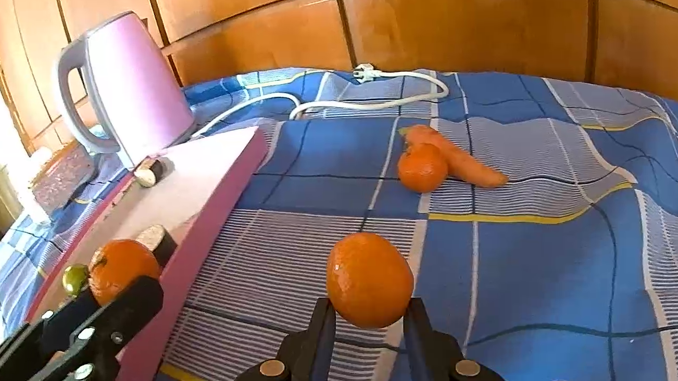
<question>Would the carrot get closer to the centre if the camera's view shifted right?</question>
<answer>yes</answer>
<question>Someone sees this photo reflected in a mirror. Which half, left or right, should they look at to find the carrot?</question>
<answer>left</answer>
